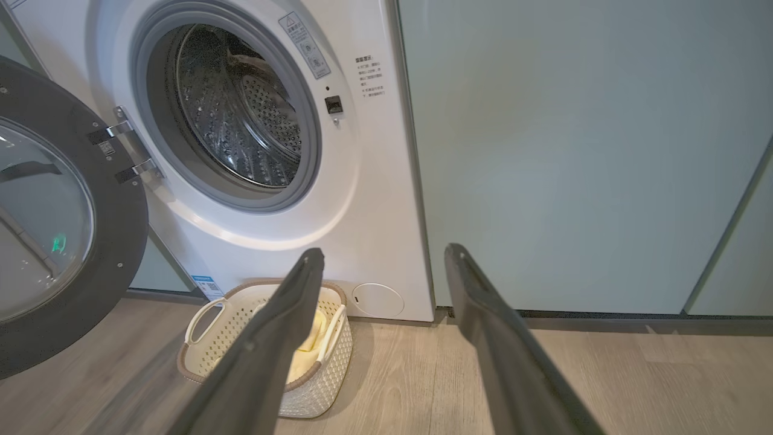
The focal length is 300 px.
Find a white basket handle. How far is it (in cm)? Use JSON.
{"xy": [328, 342], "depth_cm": 46.0}
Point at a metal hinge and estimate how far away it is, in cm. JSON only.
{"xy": [100, 136], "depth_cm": 46.3}
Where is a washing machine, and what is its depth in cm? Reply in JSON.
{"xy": [221, 130], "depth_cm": 58.8}
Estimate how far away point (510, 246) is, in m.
0.460
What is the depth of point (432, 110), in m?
0.364
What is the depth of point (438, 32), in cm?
31.4
